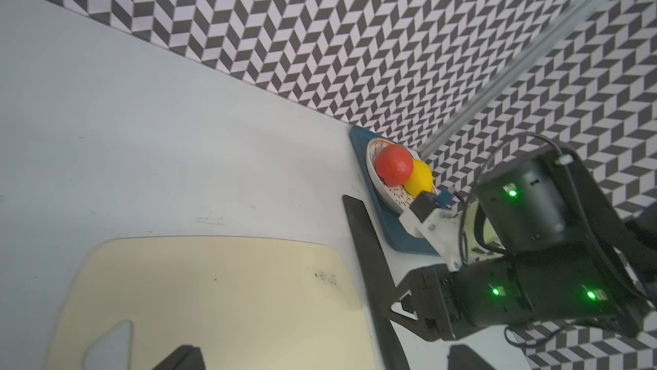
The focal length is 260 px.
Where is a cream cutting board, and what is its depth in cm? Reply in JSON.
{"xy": [253, 299], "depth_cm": 28.4}
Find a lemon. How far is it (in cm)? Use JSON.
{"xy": [418, 183], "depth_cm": 56.4}
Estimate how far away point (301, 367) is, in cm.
27.1
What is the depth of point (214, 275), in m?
0.274
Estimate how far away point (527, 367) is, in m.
0.507
